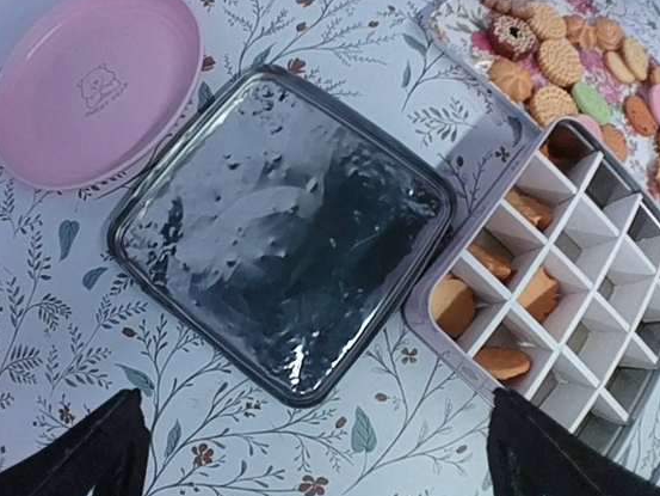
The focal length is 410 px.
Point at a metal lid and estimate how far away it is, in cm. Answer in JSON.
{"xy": [287, 224], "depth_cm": 27.0}
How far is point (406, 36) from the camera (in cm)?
31.9
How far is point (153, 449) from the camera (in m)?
0.229
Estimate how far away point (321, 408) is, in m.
0.242
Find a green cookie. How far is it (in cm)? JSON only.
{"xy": [588, 100], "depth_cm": 28.8}
